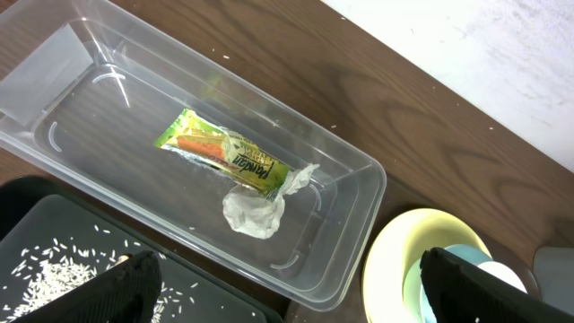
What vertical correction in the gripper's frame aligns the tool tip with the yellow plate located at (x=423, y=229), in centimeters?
The gripper's vertical error to the yellow plate located at (x=423, y=229), expressed in its own frame, is 15.8 centimeters down.
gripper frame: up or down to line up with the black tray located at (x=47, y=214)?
To aim directly at the black tray located at (x=47, y=214), the end effector must shift, in its own frame, down.
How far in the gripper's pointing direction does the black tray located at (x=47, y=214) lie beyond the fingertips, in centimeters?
14.7 centimeters from the fingertips.
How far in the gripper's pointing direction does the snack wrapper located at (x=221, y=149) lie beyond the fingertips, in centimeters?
20.5 centimeters from the fingertips.
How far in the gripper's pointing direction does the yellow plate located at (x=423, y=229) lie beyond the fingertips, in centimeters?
21.2 centimeters from the fingertips.
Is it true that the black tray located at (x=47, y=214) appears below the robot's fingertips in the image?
No.
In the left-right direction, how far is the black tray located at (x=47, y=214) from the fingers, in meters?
0.224 meters to the left, roughly.
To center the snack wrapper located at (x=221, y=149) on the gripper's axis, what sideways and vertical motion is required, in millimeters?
Shift 69 millimeters to the left and 48 millimeters down.
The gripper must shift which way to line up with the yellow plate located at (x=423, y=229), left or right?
For the yellow plate located at (x=423, y=229), it's right.
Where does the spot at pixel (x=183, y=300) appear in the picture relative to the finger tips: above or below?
The spot at pixel (x=183, y=300) appears below the finger tips in the picture.
